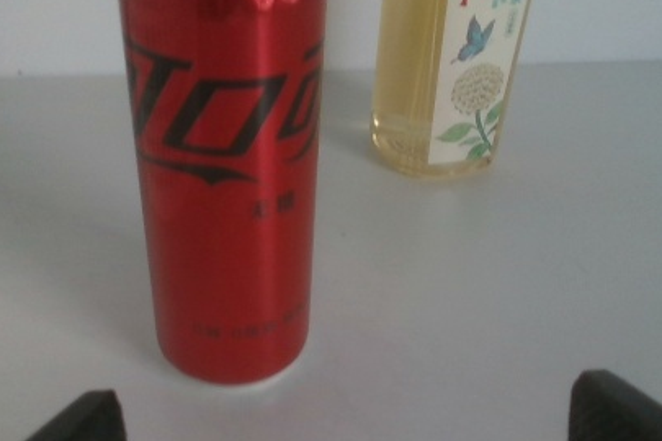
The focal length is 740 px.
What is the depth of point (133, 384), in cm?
25.7
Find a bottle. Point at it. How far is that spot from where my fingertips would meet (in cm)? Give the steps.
Where the fingertips would meet: pixel (354, 437), depth ≈ 11.9 cm
Bottle: pixel (455, 2), depth ≈ 32.7 cm
Forward = object depth - fingertip depth = 32.7 - 11.9 = 20.8 cm
Right of the fingertips ≈ 5.1 cm
Down from the fingertips ≈ -13.8 cm
Straight-line distance = √(forward² + right² + down²) = √(20.8² + 5.1² + (-13.8)²) = 25.5 cm
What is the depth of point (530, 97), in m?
0.489
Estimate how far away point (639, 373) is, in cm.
27.9
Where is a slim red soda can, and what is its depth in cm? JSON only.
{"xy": [223, 8], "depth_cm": 17.5}
